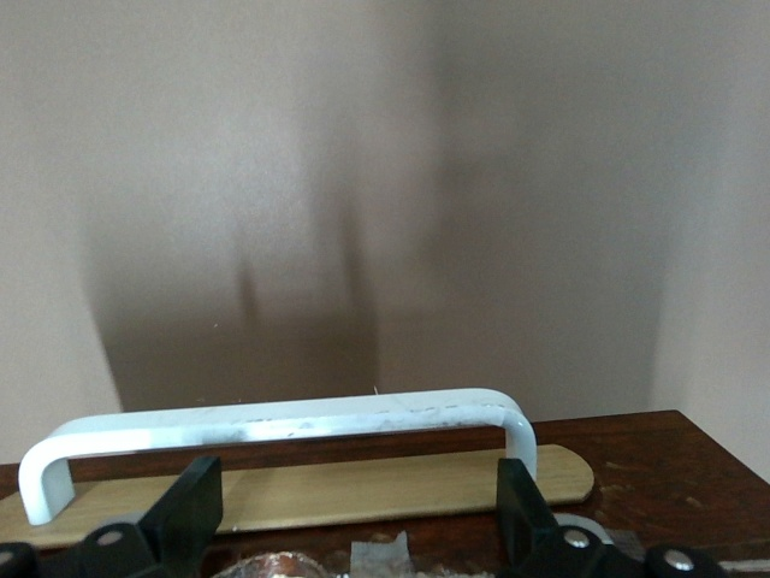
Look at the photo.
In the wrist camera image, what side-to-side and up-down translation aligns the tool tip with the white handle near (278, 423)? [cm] Approximately 2.4 centimeters to the left and 2.4 centimeters up.
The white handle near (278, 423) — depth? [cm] About 14.5 centimeters.
